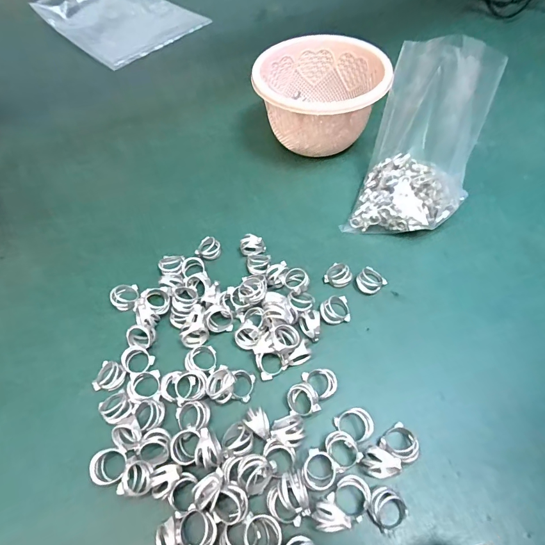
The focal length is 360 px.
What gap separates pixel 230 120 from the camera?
19.03 inches

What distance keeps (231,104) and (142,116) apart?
0.13 meters

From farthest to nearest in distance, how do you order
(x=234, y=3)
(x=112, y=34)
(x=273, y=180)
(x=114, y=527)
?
(x=234, y=3) → (x=112, y=34) → (x=273, y=180) → (x=114, y=527)

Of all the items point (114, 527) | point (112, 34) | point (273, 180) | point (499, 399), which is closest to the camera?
point (114, 527)

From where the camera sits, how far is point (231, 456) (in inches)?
9.99

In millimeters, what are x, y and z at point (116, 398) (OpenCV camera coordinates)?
(-125, 100, 288)

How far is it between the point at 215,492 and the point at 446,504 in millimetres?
151

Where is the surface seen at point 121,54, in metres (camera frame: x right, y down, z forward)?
(-0.253, -0.364, 0.583)

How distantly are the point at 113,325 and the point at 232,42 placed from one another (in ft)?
1.72

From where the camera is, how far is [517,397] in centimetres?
28.6

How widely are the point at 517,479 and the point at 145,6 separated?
86.4cm

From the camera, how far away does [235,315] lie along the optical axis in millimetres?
316

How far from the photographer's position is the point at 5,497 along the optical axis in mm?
262

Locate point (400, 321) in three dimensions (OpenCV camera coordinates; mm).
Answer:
(110, 42, 319)

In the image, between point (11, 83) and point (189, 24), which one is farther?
point (189, 24)

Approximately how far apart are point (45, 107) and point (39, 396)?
0.44m

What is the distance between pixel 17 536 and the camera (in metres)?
0.25

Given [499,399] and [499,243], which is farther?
[499,243]

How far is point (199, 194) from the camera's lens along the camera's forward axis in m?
0.42

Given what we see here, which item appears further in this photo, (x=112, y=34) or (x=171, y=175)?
(x=112, y=34)

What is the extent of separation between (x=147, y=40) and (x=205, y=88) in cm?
17.8

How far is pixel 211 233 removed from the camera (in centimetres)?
38.2

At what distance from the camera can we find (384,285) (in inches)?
13.11
